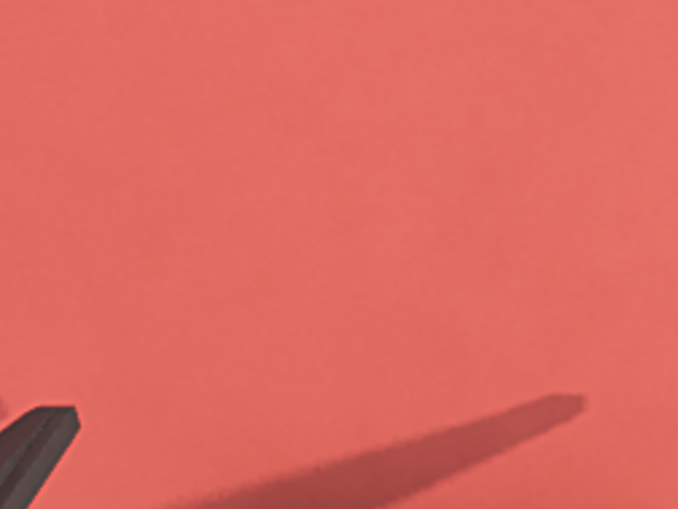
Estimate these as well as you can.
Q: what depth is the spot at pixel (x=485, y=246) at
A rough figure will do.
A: approx. 109 millimetres
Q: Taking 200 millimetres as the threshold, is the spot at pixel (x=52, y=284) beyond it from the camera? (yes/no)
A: no
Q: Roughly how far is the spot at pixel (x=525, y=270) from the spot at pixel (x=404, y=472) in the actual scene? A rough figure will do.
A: approx. 42 millimetres
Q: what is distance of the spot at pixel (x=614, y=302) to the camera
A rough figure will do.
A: approx. 110 millimetres
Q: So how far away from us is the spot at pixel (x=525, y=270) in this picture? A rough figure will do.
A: approx. 110 millimetres
